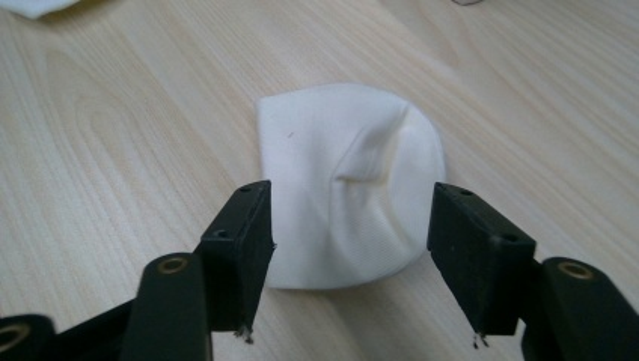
Estimate how far from the lens the bunched sock @ (354, 187) is. Report lengths in centimeters. Roughly 12.6 cm from the viewpoint.
Work out which of point (256, 69) and point (92, 236) is closer to the camera. Point (92, 236) is nearer the lens.
Along the viewing direction, how far away is point (125, 187)? Report lengths in centimeters. 15.1 cm or so.
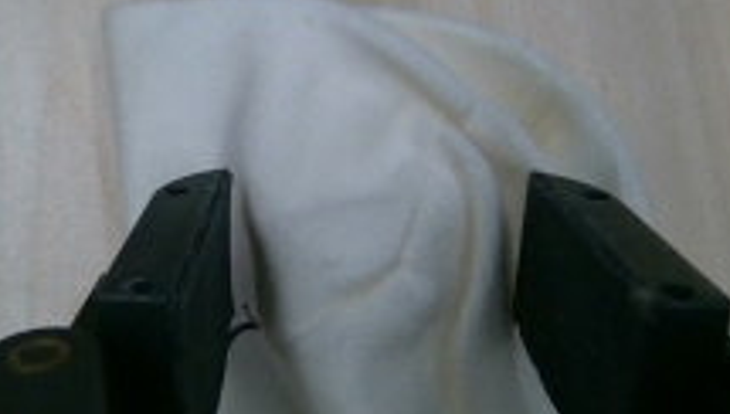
Estimate how far from the lens the crumpled white cloth @ (368, 276) is. Report lengths in centimeters. Roughly 9.4 cm from the viewpoint.
Work out which of point (653, 235) and point (714, 86) is closer to the camera. Point (653, 235) is nearer the lens.
Along the viewing direction, how far away is point (704, 5)? Report lengths in centimeters. 14.7 cm or so.
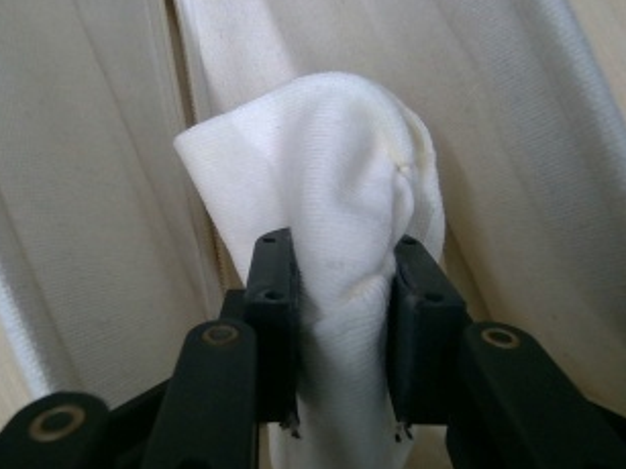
Estimate how far from the lens the bunched white sock @ (329, 162) is. Report lengths in centimeters. Roughly 8.7 cm from the viewpoint.
Work out which of point (339, 300) and point (512, 259) is closer to the camera. Point (339, 300) is nearer the lens.
Along the viewing direction, how far away is point (482, 13)? Report lengths in centimeters. 8.4 cm or so.
